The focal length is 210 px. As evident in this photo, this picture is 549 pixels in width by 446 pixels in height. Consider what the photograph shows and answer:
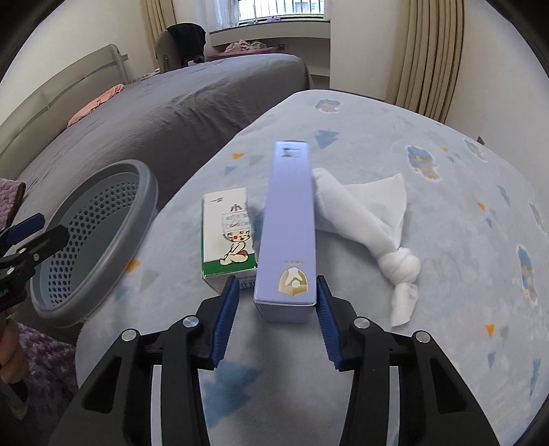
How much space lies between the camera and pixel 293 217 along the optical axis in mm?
130

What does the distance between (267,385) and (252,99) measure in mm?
738

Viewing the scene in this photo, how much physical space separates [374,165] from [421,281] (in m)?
0.15

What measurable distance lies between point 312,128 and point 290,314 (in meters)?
0.27

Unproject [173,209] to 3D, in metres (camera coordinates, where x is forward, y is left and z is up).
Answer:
(0.204, 0.109, 0.027)

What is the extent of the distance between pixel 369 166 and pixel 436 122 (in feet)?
1.09

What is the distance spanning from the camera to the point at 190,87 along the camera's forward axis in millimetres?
461

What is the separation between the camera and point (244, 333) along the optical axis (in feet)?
0.43

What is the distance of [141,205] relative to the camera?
18.6 cm

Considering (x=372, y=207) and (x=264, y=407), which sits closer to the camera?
(x=264, y=407)

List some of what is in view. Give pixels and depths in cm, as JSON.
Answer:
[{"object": "green-and-white carton", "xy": [226, 237], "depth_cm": 14.4}, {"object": "long lilac cardboard carton", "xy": [290, 220], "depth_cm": 12.9}]

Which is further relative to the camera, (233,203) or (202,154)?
(202,154)

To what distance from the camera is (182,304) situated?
5.68 inches

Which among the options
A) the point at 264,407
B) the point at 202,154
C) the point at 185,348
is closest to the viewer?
the point at 185,348

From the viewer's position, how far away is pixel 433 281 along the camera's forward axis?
13.9 centimetres

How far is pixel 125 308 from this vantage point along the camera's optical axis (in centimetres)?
14.1

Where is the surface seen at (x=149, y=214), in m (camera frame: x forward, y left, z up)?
(0.194, 0.134, 0.020)

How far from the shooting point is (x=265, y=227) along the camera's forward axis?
12.6 cm
